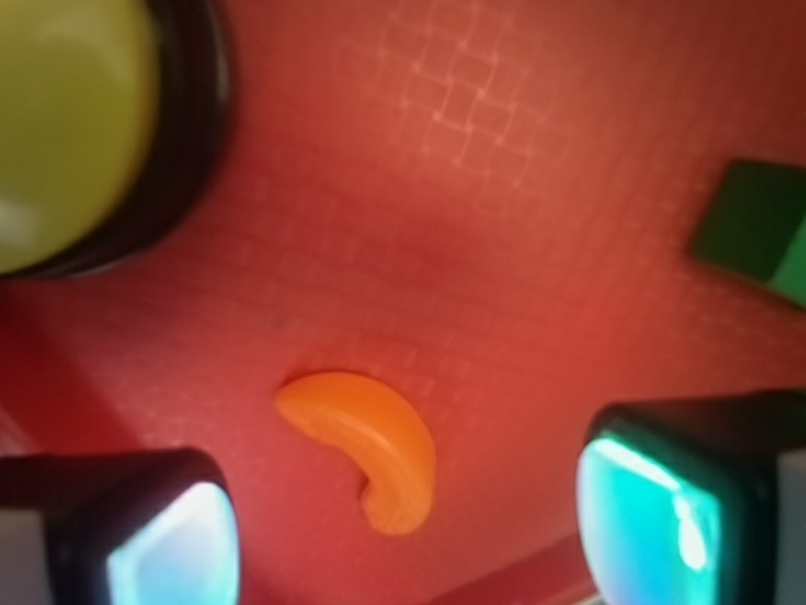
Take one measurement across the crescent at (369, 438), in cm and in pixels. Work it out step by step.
Real size: about 5.7 cm
Edges: (316, 372), (430, 513)
Size in pixels = sqrt((430 - 316)^2 + (513 - 372)^2) = 181 px
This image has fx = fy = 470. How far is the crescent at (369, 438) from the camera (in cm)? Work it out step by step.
Distance from the camera = focal length * real size / size in pixels = 470 * 5.7 / 181 = 14.8 cm
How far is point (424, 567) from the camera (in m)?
0.178
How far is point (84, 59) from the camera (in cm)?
6.8
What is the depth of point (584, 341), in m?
0.154
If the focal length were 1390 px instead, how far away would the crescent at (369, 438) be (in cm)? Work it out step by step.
Distance from the camera = focal length * real size / size in pixels = 1390 * 5.7 / 181 = 43.8 cm
